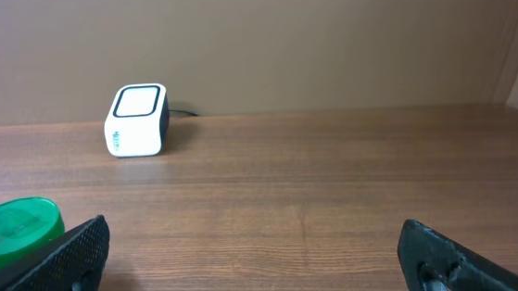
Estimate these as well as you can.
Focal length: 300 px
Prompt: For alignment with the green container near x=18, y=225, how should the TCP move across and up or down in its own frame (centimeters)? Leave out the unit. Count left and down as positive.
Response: [19.6, 10.9]

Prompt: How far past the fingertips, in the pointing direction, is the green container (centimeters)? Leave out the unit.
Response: 11.7

